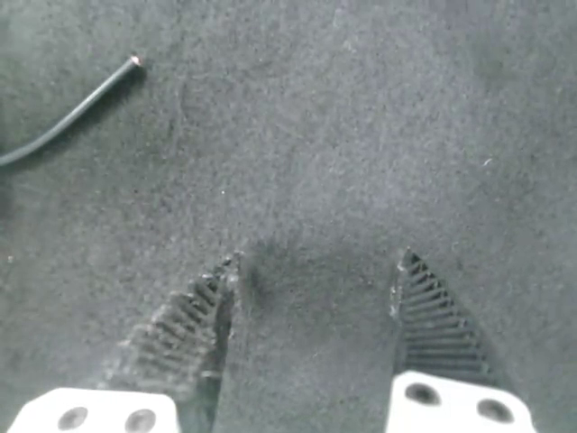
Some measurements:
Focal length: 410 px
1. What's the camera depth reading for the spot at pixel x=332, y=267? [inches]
5.2 inches
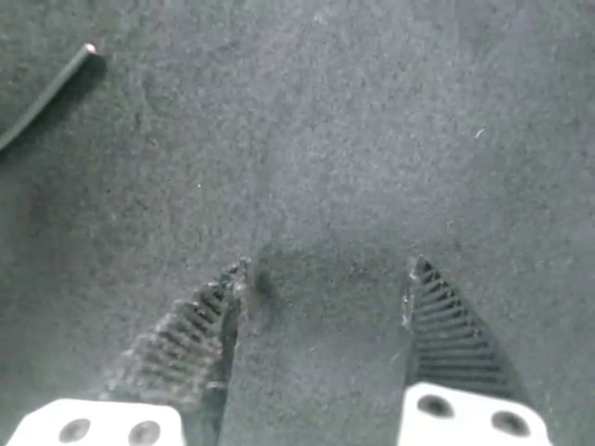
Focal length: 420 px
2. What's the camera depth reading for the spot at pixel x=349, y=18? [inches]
4.7 inches
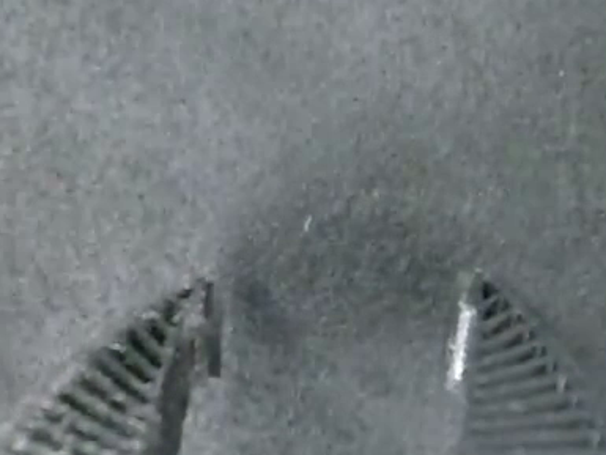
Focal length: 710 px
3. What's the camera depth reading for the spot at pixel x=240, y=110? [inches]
4.9 inches
